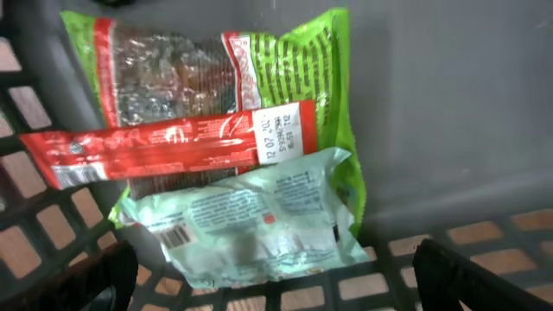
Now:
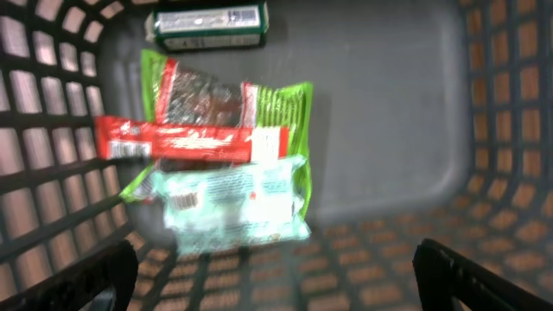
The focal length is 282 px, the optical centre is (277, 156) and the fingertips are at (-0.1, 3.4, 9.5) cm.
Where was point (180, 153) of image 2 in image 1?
[148, 168]
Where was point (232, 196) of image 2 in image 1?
[237, 224]
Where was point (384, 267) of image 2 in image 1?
out of view
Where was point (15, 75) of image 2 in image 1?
out of view
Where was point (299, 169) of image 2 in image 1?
[342, 164]
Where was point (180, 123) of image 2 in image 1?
[140, 123]
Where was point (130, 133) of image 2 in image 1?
[71, 152]
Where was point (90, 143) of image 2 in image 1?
[37, 170]
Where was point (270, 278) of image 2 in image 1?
out of view
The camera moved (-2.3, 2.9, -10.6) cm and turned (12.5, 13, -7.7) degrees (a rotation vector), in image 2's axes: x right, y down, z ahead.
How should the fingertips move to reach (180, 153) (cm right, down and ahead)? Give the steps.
Same point in image 1: (148, 168)
Lens distortion: small
With the camera's turn undone = (148, 168) rotated by (-12.5, -13, 7.7) degrees = (49, 212)
Parallax in x = 49 - 180 = -131 px
Pixels from centre = 49 - 277 = -228 px
Depth = (focal length · move right - pixels from centre · move ahead) / parallax = (282 · (-2.3) - (-228) · (-10.6)) / (-131) = (-648.6 - 2416.8) / (-131) = -3065.4 / (-131) = 23.4 cm
Right of the camera = (x - centre x) · depth / focal length = (180 - 277) · 23.4 / 282 = -8.0 cm
Down from the camera = (y - centre y) · depth / focal length = (153 - 156) · 23.4 / 282 = -0.2 cm
Offset = (right, down, depth) - fingertips = (-8.0, -0.2, 23.4) - (-0.1, 3.4, 9.5) = (-7.9, -3.6, 13.9) cm
Would the fingertips close on that exact spot? no
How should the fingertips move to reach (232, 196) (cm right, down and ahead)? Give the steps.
Same point in image 1: (237, 224)
Lens distortion: small
With the camera's turn undone = (237, 224) rotated by (-12.5, -13, 7.7) degrees = (147, 289)
Parallax in y = 289 - 196 = 93 px
Pixels from centre = 289 - 156 = 133 px
Depth = (focal length · move down - pixels from centre · move ahead) / parallax = (282 · 2.9 - 133 · (-10.6)) / 93 = (817.8 - (-1409.8)) / 93 = 2227.6 / 93 = 24.0 cm
Right of the camera = (x - centre x) · depth / focal length = (232 - 277) · 24.0 / 282 = -3.8 cm
Down from the camera = (y - centre y) · depth / focal length = (196 - 156) · 24.0 / 282 = 3.4 cm
Offset = (right, down, depth) - fingertips = (-3.8, 3.4, 24.0) - (-0.1, 3.4, 9.5) = (-3.7, 0.0, 14.5) cm
Would the fingertips close on that exact spot? no
